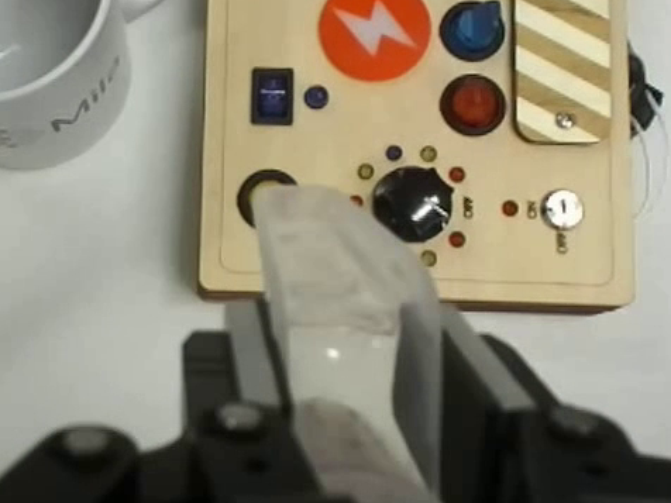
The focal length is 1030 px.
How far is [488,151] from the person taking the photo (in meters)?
0.388

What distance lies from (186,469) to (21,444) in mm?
276

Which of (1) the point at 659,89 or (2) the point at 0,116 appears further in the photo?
(1) the point at 659,89

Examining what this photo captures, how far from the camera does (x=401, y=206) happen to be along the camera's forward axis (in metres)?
0.371

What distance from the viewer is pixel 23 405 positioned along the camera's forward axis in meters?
0.379

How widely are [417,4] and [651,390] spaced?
0.167 meters

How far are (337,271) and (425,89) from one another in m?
0.226

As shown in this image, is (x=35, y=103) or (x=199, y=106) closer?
(x=35, y=103)

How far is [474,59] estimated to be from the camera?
0.393 meters

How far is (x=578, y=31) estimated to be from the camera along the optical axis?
1.303 feet

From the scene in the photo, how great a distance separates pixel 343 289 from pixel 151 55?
26.3cm

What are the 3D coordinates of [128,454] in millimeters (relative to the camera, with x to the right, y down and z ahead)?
(-24, 23, 116)

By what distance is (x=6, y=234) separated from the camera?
389 millimetres

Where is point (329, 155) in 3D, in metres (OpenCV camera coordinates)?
(-0.003, -0.035, 0.379)

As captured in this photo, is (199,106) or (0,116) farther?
(199,106)

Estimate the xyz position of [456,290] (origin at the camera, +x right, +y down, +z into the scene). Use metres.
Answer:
(0.041, 0.014, 0.376)

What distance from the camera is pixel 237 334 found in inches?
6.18

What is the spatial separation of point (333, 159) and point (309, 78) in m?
0.032

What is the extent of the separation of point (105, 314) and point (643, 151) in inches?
8.51

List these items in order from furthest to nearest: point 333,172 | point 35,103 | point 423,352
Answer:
1. point 333,172
2. point 35,103
3. point 423,352

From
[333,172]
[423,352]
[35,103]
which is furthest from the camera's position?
[333,172]

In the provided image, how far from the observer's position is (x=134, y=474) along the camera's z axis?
0.114m

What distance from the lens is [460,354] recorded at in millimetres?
152
